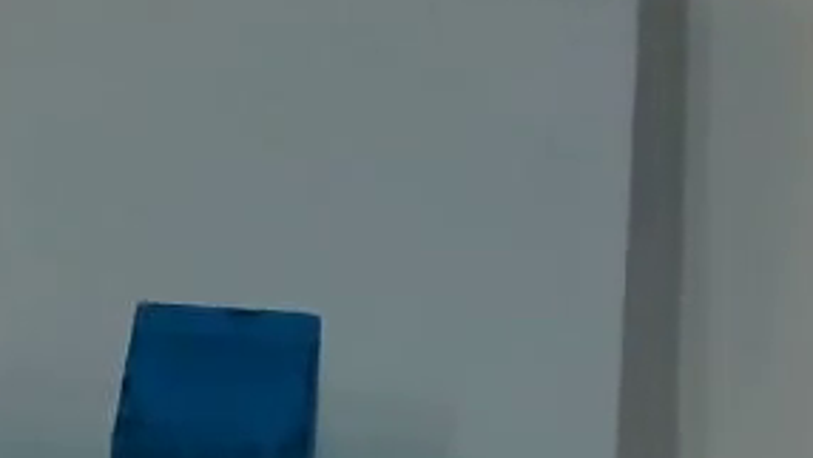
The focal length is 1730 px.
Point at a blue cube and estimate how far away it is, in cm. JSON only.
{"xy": [223, 379], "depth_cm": 44.5}
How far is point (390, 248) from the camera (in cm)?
54.8
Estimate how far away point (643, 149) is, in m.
0.573
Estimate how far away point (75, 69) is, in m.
0.608
